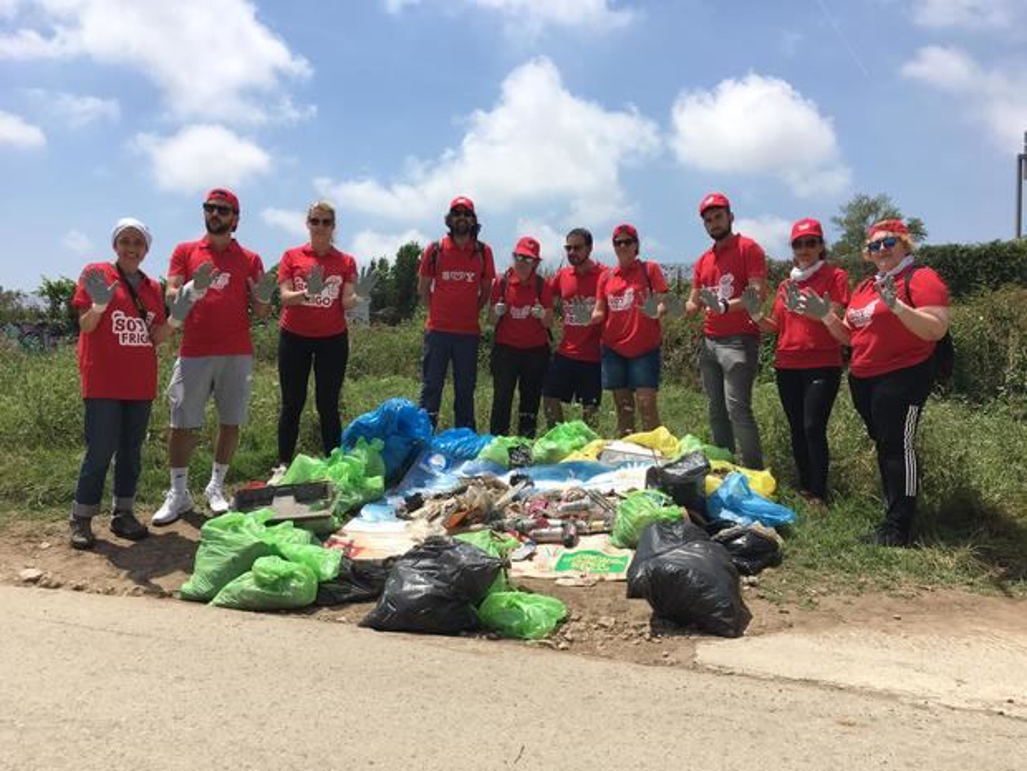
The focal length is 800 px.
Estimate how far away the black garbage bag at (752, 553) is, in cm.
453.9
